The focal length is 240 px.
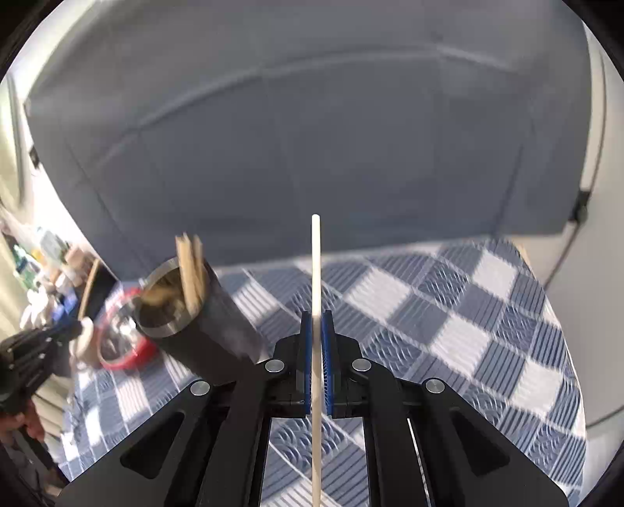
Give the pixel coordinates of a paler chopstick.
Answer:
(316, 273)

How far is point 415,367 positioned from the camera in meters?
0.267

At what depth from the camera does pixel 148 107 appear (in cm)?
23.1

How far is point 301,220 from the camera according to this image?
37.8 centimetres

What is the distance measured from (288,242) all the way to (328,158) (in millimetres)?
167

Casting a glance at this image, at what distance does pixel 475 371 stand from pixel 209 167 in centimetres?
46.8

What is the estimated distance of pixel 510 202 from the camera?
1.018 ft

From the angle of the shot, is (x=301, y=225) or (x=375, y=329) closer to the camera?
(x=375, y=329)

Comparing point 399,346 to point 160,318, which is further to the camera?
point 399,346

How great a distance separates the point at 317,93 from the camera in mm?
236

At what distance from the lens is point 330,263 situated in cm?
42.4

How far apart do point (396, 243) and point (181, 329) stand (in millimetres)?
353

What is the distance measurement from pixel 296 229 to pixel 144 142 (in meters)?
0.292

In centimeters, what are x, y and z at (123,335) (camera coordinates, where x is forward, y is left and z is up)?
(36.4, 38.7, -15.7)

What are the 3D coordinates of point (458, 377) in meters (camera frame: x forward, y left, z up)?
(0.240, -0.190, -0.152)

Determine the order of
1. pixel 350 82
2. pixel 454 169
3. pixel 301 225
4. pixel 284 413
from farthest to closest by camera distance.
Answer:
1. pixel 301 225
2. pixel 454 169
3. pixel 350 82
4. pixel 284 413

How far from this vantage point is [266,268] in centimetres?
44.7

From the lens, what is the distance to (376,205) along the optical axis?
0.349 metres
